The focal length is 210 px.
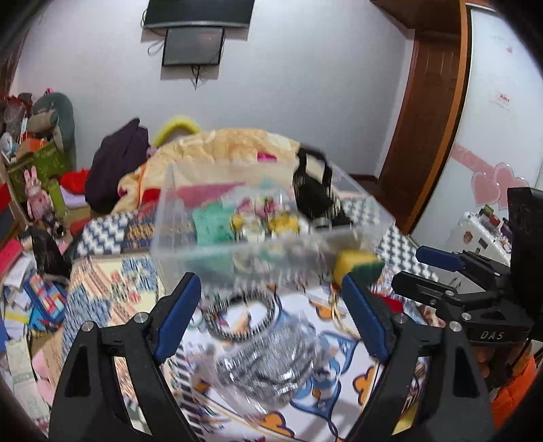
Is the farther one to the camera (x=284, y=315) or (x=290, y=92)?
(x=290, y=92)

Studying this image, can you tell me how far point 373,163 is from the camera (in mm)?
2242

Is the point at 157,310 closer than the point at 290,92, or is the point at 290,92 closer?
the point at 157,310

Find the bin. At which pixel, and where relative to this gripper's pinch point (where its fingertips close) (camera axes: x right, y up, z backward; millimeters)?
(265,217), offset (-7, 37, -110)

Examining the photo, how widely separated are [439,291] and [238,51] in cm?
164.9

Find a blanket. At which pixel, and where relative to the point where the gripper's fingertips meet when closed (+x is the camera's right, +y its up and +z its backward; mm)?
(220, 149), offset (-199, 307, -629)

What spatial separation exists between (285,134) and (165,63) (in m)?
1.131

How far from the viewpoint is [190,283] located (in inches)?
3.96

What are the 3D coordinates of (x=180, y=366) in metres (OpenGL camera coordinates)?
(-0.080, -0.128, -0.136)

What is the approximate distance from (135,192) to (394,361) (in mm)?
673

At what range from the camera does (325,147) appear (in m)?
1.889

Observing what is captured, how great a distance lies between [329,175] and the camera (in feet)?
0.714

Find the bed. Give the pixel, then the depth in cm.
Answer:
(101, 281), 17.8 cm

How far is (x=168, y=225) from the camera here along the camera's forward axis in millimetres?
188

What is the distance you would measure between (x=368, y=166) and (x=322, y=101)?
3.422ft

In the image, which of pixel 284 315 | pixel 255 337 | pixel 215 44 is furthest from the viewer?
pixel 215 44

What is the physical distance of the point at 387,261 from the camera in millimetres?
275

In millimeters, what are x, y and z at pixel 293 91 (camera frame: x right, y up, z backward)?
(175, 1028, -1455)

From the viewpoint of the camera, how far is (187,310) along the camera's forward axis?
0.291ft

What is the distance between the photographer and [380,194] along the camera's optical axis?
7.180ft

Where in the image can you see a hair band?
(242, 317)
